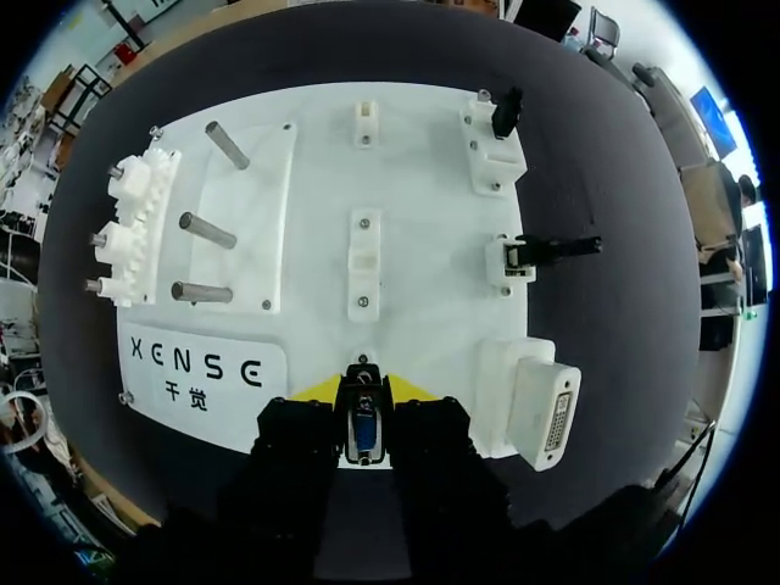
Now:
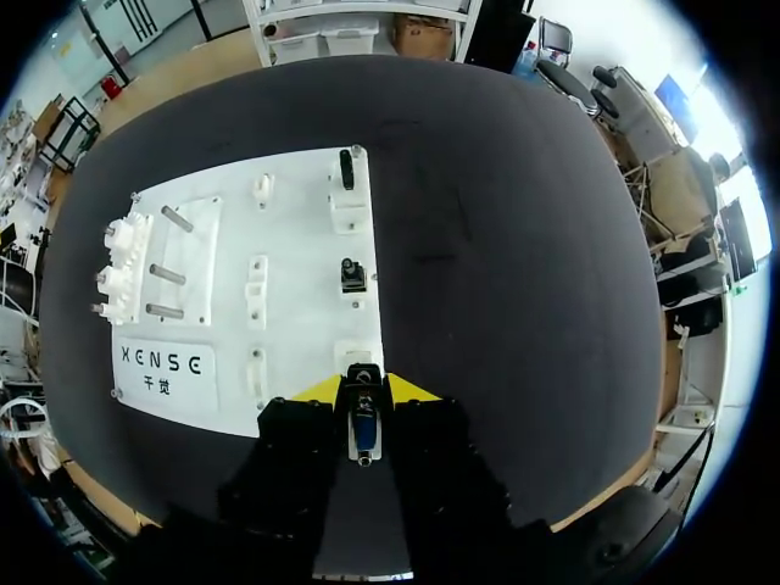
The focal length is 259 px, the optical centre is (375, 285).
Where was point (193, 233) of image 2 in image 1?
[249, 171]
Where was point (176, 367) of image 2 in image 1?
[217, 374]
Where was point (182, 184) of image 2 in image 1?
[229, 110]
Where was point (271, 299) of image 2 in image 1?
[385, 277]
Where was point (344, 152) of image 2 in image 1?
[515, 88]
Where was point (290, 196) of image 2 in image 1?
[406, 135]
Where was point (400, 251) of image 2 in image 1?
[540, 228]
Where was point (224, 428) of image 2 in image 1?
hidden
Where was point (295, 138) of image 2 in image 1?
[394, 70]
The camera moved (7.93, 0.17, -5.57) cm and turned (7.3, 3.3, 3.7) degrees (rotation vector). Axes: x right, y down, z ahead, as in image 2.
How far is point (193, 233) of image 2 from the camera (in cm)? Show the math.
In image 1: (249, 171)
Lens distortion: too large to triangulate
Estimated depth ≈ 19.1 cm
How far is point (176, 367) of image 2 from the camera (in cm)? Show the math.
In image 1: (217, 374)
Lens distortion: too large to triangulate
Estimated depth ≈ 16.8 cm
